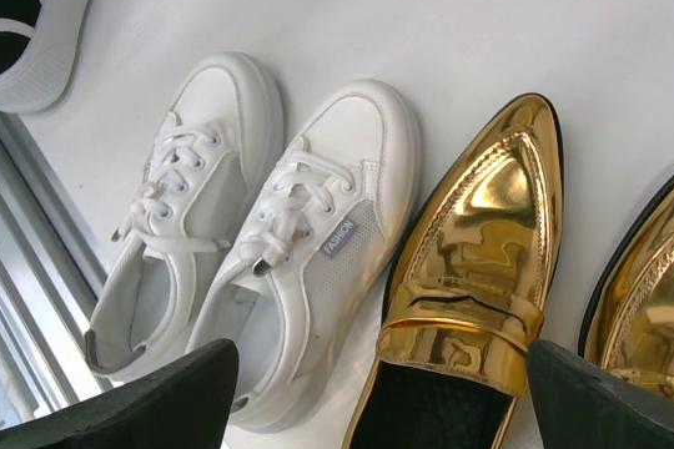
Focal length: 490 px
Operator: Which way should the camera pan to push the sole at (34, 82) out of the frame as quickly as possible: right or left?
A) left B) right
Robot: B
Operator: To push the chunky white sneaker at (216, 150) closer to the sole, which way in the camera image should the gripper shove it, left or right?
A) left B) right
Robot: A
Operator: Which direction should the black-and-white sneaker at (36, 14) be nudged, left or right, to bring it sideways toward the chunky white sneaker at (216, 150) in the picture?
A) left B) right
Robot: B
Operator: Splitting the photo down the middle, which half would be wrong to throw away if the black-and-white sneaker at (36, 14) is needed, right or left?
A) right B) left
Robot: B
